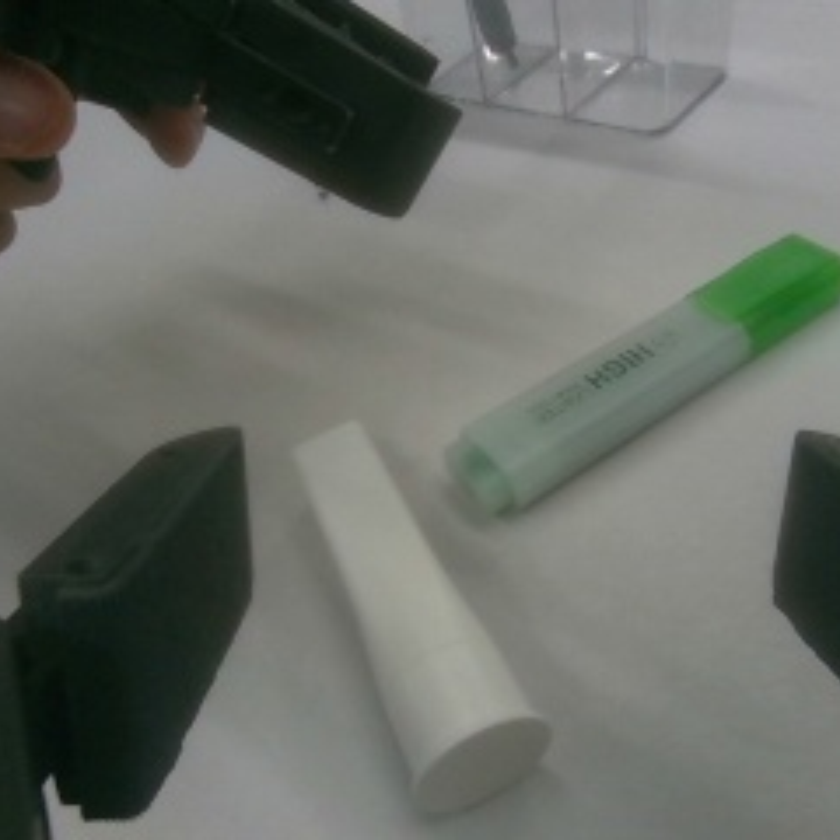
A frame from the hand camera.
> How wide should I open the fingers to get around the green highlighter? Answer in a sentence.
In reality, the green highlighter is 2.2 centimeters wide.
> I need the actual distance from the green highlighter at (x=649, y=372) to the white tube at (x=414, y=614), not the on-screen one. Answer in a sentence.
The white tube lies at a distance from the green highlighter of about 8.6 centimeters.
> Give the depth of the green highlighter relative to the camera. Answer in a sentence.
The distance from the camera to the green highlighter is 18.9 centimeters.
